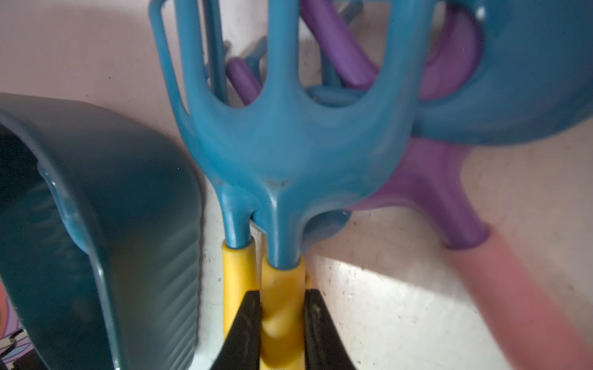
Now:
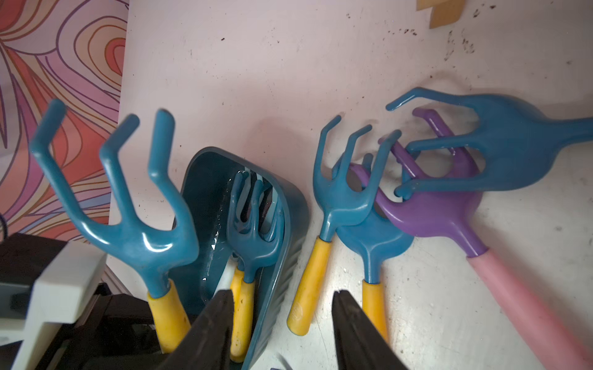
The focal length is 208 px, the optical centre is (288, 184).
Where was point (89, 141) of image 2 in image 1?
out of view
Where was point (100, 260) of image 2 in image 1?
moved
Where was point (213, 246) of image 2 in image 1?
hidden
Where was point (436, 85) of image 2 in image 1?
out of view
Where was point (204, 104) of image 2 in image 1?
out of view
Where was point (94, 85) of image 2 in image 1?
out of view
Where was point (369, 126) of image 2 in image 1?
out of view
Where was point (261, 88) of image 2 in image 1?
out of view
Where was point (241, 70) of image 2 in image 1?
out of view
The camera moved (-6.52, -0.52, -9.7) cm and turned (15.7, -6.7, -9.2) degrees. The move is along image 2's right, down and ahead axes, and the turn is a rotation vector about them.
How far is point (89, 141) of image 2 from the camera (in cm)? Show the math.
Same point in image 1: out of view, so can't triangulate
Depth ≈ 54.2 cm
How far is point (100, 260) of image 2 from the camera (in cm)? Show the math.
Same point in image 1: it moved, so can't triangulate
Depth ≈ 13.1 cm
